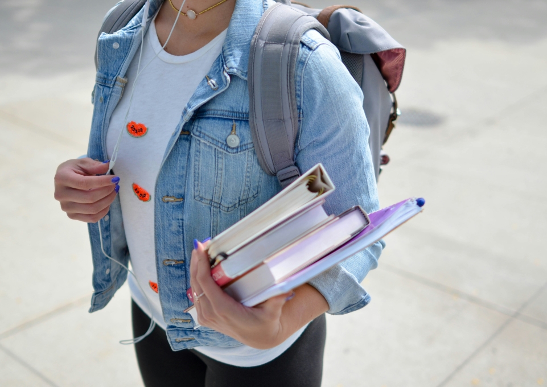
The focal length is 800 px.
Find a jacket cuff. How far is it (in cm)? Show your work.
Pixel: (346, 283)
Endpoints: (327, 312), (380, 247)
Span in the image = sqrt((380 - 327)**2 + (312 - 247)**2) = 84 px
Actual span ~ 10.7 cm
Depth = focal length * actual span / span in the image = 800 * 10.7 / 84 = 101.9 cm
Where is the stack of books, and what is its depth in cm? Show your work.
Pixel: (294, 239)
Endpoints: (186, 292), (420, 198)
Span in the image = sqrt((420 - 186)**2 + (292 - 198)**2) = 252 px
Actual span ~ 27.7 cm
Depth = focal length * actual span / span in the image = 800 * 27.7 / 252 = 87.9 cm
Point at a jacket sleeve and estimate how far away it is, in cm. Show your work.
Pixel: (340, 161)
Endpoints: (322, 40), (356, 309)
Span in the image = sqrt((356 - 322)**2 + (309 - 40)**2) = 271 px
Actual span ~ 34.3 cm
Depth = focal length * actual span / span in the image = 800 * 34.3 / 271 = 101.3 cm
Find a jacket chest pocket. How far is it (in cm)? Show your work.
Pixel: (224, 164)
Endpoints: (215, 117), (232, 210)
Span in the image = sqrt((232 - 215)**2 + (210 - 117)**2) = 95 px
Actual span ~ 12.7 cm
Depth = focal length * actual span / span in the image = 800 * 12.7 / 95 = 106.9 cm
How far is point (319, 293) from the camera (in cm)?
101.3
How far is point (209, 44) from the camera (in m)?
1.11
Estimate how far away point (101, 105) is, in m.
1.17
